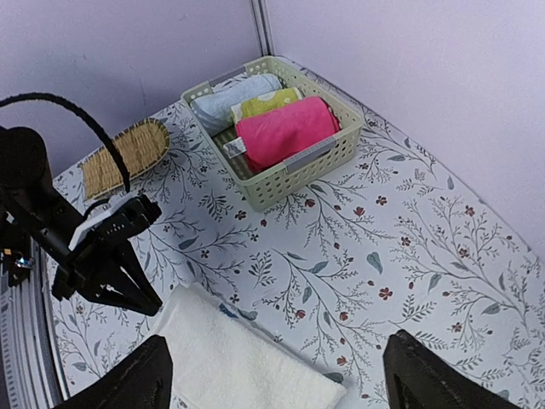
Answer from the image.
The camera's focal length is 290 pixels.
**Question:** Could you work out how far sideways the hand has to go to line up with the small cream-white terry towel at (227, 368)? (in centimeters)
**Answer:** 5.7 left

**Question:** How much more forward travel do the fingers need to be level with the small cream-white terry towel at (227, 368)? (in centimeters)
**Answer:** 13.4

